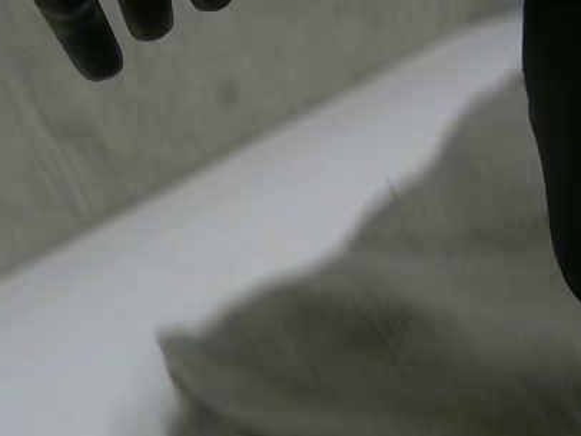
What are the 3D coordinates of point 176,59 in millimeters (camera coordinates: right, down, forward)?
(-131, -185, 657)

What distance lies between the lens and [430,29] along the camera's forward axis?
2.764ft

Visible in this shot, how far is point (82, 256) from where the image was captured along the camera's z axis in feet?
1.882

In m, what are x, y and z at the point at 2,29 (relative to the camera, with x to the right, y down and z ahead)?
(-0.286, -0.188, 0.567)

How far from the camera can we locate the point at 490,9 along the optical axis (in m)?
0.902

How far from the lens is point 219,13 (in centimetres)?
67.7

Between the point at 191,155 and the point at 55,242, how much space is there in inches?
7.04

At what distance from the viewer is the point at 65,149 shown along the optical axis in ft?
1.997

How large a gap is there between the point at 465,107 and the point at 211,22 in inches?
12.42

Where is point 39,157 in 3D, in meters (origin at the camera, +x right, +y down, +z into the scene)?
(-0.261, -0.063, 0.597)

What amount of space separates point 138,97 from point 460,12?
0.531 meters

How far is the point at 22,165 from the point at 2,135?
35 millimetres

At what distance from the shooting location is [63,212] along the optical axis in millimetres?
615

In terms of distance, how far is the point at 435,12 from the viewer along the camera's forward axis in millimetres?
845

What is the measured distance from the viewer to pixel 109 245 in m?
0.575

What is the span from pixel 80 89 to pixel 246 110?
0.641ft

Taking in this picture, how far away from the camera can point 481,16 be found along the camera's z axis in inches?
35.12
